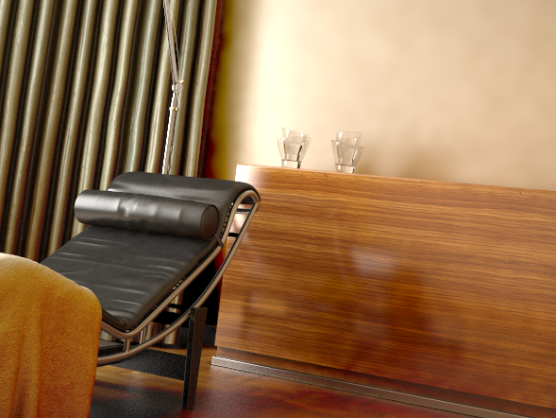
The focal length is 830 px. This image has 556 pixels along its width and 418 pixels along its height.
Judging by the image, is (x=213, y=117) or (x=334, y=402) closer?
(x=334, y=402)

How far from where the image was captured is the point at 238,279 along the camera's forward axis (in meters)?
3.74

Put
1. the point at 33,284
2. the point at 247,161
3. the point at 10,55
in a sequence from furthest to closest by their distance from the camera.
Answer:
1. the point at 247,161
2. the point at 10,55
3. the point at 33,284

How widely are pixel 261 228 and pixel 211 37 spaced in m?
1.08

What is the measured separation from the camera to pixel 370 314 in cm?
346

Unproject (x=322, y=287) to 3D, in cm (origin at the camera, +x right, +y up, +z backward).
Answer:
(19, -33, -356)

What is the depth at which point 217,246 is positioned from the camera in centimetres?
306

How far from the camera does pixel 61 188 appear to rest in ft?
13.2

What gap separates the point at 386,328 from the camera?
342 centimetres

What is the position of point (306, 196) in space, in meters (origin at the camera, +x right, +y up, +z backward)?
(0.12, 0.06, -3.62)

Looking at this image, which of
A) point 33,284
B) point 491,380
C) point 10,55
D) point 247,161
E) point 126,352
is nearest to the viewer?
point 33,284

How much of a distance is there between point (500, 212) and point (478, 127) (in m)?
0.63

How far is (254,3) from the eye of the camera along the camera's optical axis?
4301 mm

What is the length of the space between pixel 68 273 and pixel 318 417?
39.5 inches

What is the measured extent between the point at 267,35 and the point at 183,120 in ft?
2.06

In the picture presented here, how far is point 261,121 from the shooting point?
13.9 ft

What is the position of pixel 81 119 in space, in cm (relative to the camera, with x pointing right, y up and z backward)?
(-94, 43, -408)

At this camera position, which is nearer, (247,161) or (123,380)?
(123,380)

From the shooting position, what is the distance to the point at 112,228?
322cm

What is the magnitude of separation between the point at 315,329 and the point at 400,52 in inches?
54.0

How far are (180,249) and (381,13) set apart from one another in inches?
66.3

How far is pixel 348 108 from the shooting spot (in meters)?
4.03

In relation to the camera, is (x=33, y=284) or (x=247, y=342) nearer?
(x=33, y=284)
